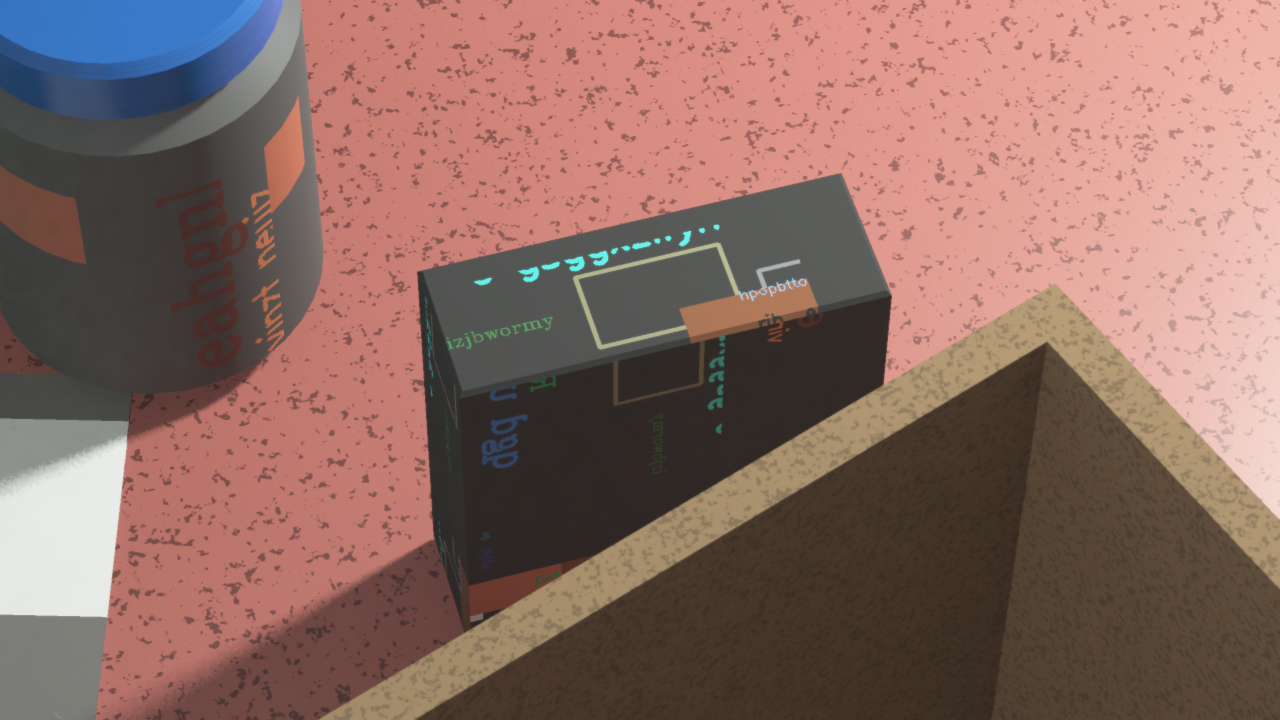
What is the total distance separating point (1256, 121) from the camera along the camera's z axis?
33.03 inches

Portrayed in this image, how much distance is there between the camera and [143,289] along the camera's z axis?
30.05 inches

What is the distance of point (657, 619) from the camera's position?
52.3 cm

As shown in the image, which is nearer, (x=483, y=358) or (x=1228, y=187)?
(x=483, y=358)

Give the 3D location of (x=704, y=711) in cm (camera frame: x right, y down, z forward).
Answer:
(0.9, 4.6, 55.1)

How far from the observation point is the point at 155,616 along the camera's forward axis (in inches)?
30.31

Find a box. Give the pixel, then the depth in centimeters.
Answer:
(634, 374), 70.6 centimeters

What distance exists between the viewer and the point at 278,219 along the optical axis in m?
0.769

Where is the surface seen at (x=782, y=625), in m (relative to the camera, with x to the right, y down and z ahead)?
(0.019, 0.035, 0.547)

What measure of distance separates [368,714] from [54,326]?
0.292 m

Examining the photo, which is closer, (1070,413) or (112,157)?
(1070,413)

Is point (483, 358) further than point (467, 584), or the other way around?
point (467, 584)

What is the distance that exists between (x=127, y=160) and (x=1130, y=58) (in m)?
0.224

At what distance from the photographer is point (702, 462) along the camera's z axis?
734mm

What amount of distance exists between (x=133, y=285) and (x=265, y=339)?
0.038 metres

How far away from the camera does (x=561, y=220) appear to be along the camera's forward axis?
823 mm

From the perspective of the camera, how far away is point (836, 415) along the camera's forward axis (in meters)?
0.528

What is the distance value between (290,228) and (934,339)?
0.418 feet
